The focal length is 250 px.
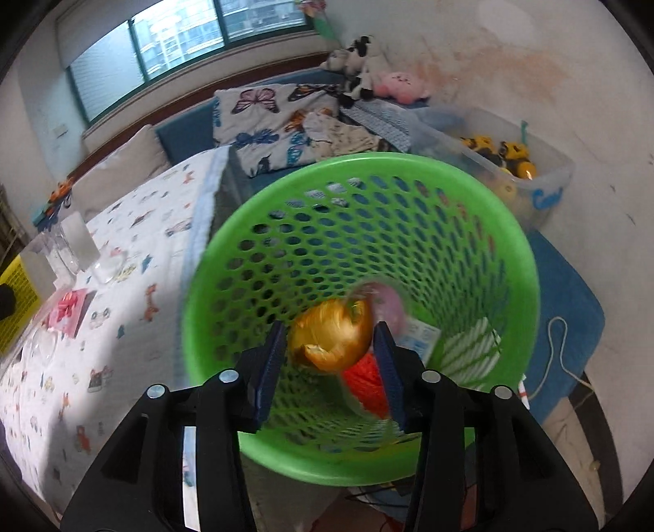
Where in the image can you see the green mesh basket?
[229,286]

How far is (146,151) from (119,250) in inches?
36.08

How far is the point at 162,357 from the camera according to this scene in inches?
6.85

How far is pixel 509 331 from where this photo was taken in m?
0.12

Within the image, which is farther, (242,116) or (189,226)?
(242,116)

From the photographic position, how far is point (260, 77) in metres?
1.12

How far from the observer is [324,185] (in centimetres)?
25.7

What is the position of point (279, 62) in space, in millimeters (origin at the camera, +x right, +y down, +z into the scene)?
(-287, -1167, 1098)

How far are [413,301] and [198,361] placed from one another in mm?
277

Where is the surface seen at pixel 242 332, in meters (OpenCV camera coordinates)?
(-0.082, 0.065, 0.223)

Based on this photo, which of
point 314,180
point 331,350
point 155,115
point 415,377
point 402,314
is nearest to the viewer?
point 415,377

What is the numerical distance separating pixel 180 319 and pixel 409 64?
117.2cm

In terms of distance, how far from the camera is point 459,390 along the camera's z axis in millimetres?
70

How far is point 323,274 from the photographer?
340 millimetres

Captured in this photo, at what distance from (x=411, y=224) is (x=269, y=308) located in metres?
0.18

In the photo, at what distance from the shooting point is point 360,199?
26.7 cm

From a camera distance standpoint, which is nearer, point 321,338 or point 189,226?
point 321,338

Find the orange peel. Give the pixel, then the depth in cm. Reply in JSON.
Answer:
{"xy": [331, 341], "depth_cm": 11.7}

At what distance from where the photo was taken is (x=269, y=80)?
3.239 feet
